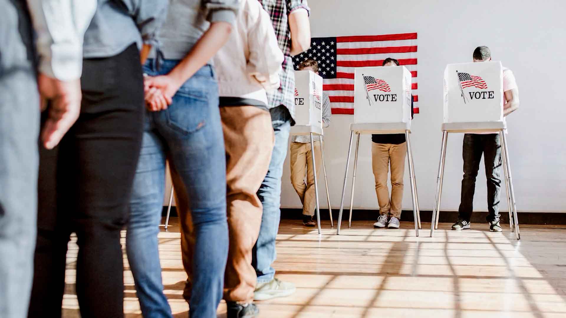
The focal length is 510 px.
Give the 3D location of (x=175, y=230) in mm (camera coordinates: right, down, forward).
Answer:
(-888, 590, 4234)

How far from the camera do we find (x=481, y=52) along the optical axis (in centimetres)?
404

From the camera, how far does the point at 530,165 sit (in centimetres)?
502

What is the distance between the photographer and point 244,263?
1.49 m

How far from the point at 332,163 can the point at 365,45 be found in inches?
51.3

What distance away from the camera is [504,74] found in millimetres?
4082

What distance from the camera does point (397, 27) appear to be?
5371 mm

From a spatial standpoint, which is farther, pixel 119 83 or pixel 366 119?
pixel 366 119

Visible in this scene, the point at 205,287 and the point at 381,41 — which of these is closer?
the point at 205,287

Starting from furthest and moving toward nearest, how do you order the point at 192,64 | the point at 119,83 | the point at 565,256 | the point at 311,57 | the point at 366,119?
1. the point at 311,57
2. the point at 366,119
3. the point at 565,256
4. the point at 192,64
5. the point at 119,83

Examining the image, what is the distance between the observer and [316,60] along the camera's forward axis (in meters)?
5.48

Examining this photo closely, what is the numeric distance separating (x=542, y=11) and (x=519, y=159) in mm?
1470

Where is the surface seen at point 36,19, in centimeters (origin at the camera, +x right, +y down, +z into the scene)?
(-35, -20, 72)

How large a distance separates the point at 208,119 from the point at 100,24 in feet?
1.05

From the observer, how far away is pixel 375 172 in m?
4.75

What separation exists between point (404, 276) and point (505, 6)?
12.9ft

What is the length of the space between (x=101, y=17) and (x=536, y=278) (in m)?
2.05

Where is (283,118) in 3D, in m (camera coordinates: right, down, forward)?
(0.00, -0.15, 1.83)

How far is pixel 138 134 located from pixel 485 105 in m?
2.99

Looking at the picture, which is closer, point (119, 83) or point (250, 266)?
point (119, 83)

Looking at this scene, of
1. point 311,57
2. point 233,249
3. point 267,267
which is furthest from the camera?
point 311,57

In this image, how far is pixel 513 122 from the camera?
505cm

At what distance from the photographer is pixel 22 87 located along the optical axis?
27.2 inches
